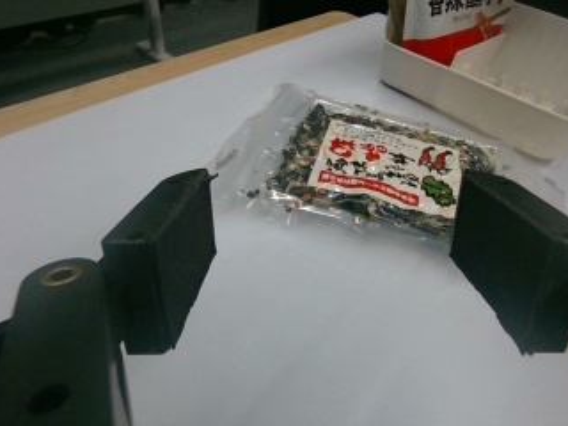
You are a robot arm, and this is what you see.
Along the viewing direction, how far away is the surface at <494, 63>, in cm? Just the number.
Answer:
45.3
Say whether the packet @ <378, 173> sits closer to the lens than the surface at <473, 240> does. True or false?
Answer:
False.
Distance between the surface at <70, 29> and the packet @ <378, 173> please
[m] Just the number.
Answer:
2.083
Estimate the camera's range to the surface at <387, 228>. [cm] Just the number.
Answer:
26.6
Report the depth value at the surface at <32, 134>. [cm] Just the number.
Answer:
32.9
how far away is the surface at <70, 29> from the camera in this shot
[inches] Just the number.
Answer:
73.9
